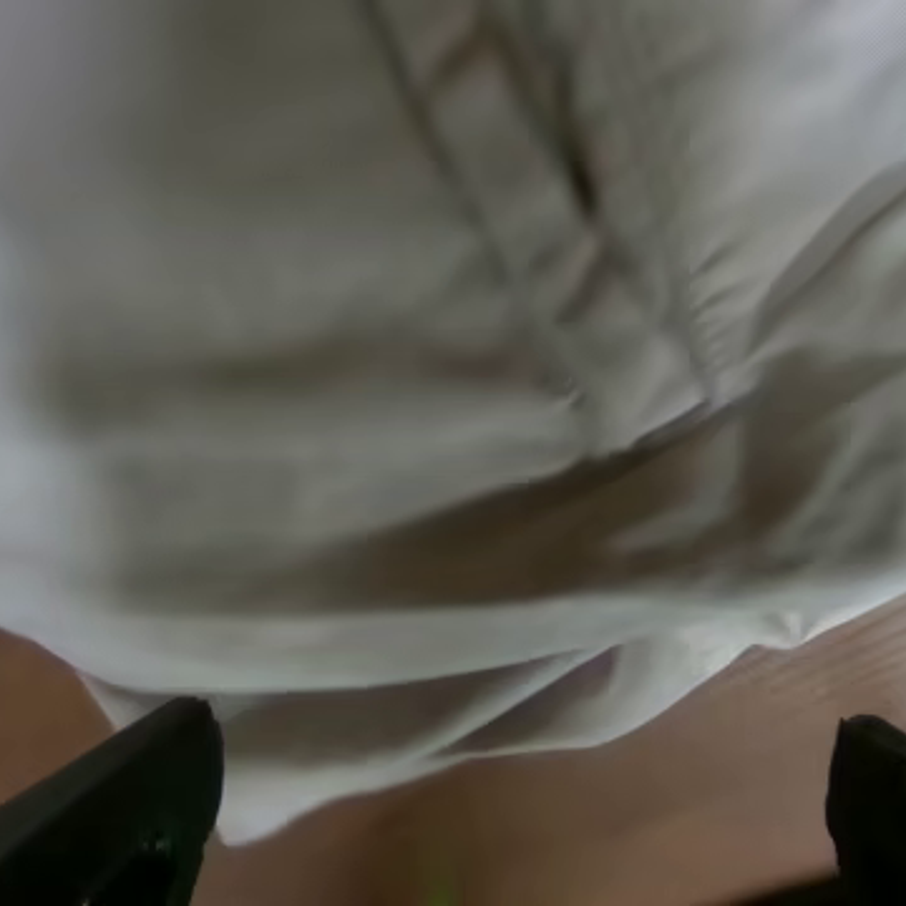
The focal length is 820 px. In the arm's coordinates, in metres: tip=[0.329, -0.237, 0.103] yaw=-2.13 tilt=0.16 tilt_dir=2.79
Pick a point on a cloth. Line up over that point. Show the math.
Cloth: at (419, 361)
Going straight down, the gripper lands at: (515, 331)
Offset right in the picture ≈ -0.022 m
Offset up in the picture ≈ -0.007 m
Picture right, in the arm's axes = (cos(yaw), sin(yaw)) = (cos(-2.13), sin(-2.13)) = (-0.531, -0.848)
Picture up, in the arm's axes = (-sin(yaw), cos(yaw)) = (0.848, -0.531)
Move = offset right × picture right + offset up × picture up = -0.022 × (-0.531, -0.848) + (-0.007) × (0.848, -0.531) = (0.006, 0.022) m
Target = tip + move = (0.329, -0.237) + (0.006, 0.022) = (0.335, -0.215) m
Length of the move = √(0.006² + 0.022²) = 0.023 m
Already lined up (within 0.02 m)? 0.023 ≥ 0.02, so no
